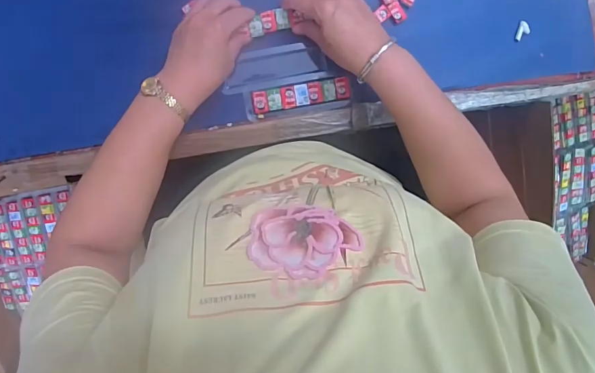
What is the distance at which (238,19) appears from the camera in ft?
1.43

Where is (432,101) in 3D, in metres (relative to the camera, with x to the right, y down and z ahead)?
(0.142, -0.083, 0.413)

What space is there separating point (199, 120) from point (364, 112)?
207 mm

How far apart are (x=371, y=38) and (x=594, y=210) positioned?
75.5 centimetres

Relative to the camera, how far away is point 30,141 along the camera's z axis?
18.94 inches

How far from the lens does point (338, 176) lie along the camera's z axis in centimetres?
37.9

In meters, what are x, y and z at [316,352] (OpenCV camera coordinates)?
(0.012, 0.088, 0.212)

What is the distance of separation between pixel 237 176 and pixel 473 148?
0.801 ft

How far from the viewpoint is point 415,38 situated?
20.01 inches

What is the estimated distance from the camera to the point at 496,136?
67.2 centimetres

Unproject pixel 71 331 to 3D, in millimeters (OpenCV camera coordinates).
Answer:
(-146, 102, 239)

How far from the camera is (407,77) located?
1.351 feet

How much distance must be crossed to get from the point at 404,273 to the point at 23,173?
1.570 ft

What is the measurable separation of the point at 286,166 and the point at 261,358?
0.730ft

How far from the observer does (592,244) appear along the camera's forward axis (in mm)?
802

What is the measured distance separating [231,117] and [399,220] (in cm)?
29.2

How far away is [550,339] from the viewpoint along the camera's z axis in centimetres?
20.1

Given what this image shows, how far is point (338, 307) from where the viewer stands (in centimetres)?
23.6
